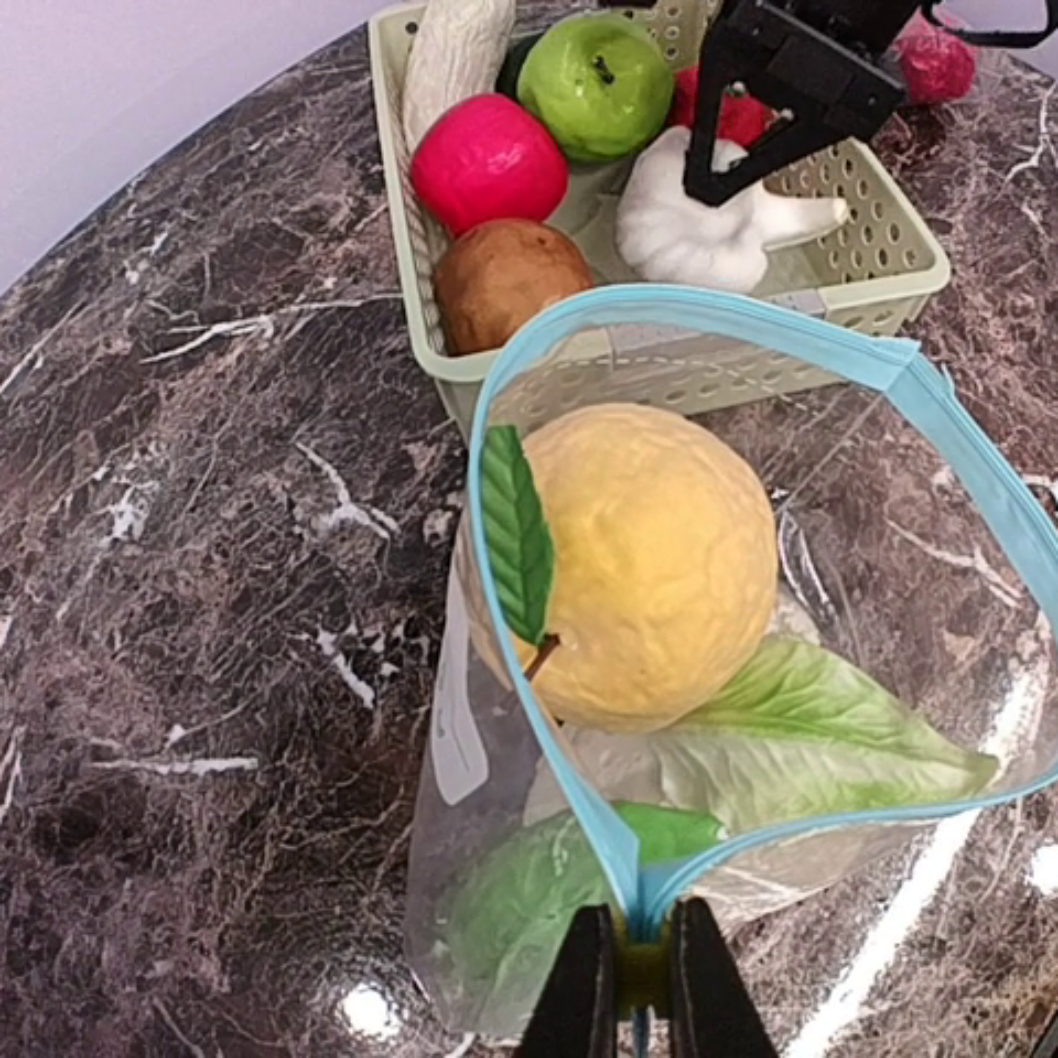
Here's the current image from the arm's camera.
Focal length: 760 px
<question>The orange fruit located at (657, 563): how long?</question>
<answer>7.0 cm</answer>
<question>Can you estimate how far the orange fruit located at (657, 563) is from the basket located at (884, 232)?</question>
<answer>23.1 cm</answer>
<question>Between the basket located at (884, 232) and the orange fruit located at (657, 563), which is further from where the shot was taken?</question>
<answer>the basket</answer>
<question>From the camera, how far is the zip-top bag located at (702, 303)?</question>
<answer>16.0 cm</answer>
